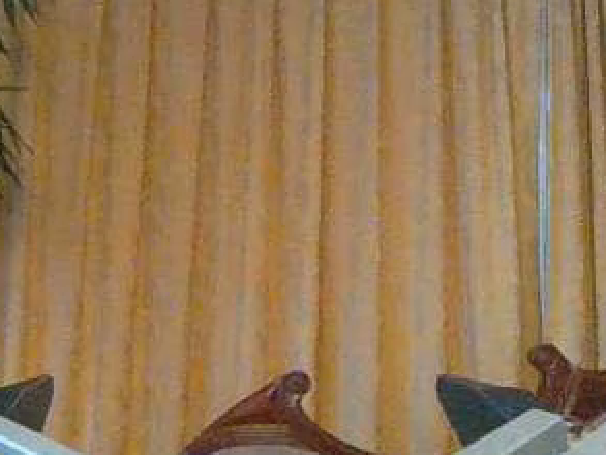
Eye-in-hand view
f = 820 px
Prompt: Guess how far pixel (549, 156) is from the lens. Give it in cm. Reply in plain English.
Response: Looking through the camera, pixel (549, 156) is about 245.4 cm away.

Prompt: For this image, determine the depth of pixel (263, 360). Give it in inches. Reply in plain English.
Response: Pixel (263, 360) has a depth from the camera of 94.0 in.

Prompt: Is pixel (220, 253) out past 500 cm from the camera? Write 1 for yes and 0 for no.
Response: 0

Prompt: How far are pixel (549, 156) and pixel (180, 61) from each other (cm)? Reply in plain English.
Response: Measured in 3D, the distance from pixel (549, 156) to pixel (180, 61) is 112.5 cm.

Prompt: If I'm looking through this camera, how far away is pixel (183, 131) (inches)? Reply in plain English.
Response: From the viewpoint of this photo, pixel (183, 131) is 96.5 in away.

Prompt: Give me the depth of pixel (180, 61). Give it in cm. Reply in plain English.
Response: From the lens, pixel (180, 61) is about 247.2 cm away.

